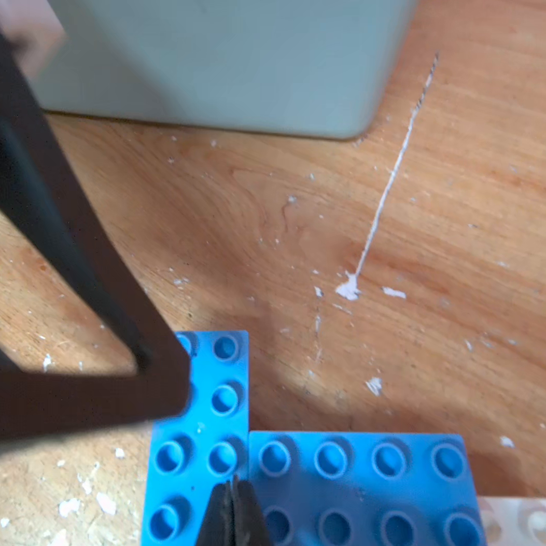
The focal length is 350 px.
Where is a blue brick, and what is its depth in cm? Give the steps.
Pixel: (199, 442)
Opposite edges: (152, 437), (246, 448)
Size in pixels = sqrt((246 - 152)^2 + (448 - 437)^2) = 95 px
Physical size ≈ 3.1 cm
Distance from the camera = focal length * physical size / size in pixels = 350 * 3.1 / 95 = 11.4 cm
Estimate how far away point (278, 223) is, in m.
0.190
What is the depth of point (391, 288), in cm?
16.9
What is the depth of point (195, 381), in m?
0.123
